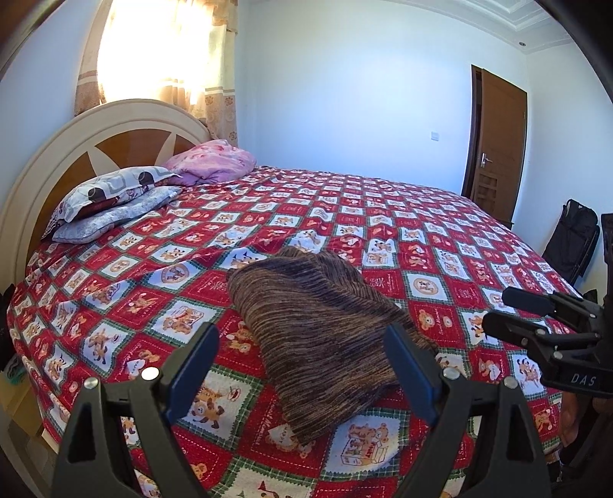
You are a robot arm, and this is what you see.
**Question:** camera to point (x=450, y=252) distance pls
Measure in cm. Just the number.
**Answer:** 54

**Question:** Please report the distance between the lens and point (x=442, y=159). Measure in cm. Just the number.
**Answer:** 204

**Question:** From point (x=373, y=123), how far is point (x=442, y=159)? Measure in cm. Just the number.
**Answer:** 86

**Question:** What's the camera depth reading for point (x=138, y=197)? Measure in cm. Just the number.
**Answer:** 73

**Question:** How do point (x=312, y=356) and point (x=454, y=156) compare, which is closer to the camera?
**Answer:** point (x=312, y=356)

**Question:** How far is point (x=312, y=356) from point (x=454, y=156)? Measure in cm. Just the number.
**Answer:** 274

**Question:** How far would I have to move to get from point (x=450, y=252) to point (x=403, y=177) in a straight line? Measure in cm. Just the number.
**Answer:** 205

